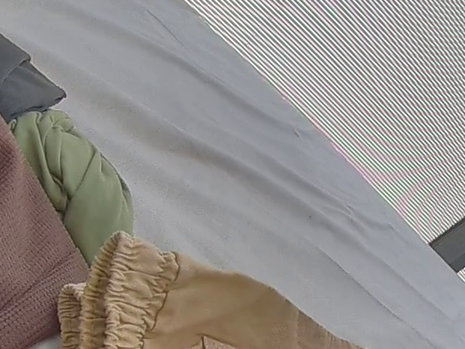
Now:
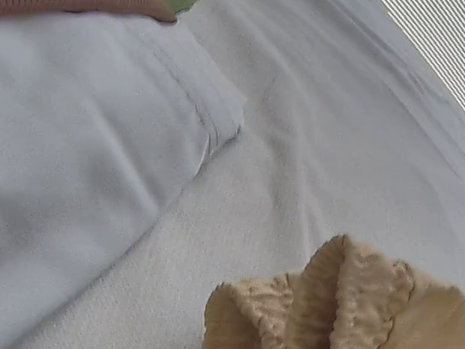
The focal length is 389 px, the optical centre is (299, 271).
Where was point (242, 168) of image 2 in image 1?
out of view
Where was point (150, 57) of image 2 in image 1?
out of view
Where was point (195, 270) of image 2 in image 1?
out of view
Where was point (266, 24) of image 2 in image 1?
[199, 235]
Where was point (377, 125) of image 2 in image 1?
[309, 305]
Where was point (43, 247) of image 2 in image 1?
out of view
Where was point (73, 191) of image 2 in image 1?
out of view
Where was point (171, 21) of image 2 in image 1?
hidden
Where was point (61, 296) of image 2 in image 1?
out of view
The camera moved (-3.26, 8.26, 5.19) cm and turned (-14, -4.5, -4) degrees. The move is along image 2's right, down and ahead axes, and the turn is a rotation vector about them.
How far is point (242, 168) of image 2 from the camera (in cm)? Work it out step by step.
In image 1: out of view, so can't triangulate
Depth ≈ 20.5 cm
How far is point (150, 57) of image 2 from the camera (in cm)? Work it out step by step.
In image 1: out of view, so can't triangulate
Depth ≈ 14.0 cm
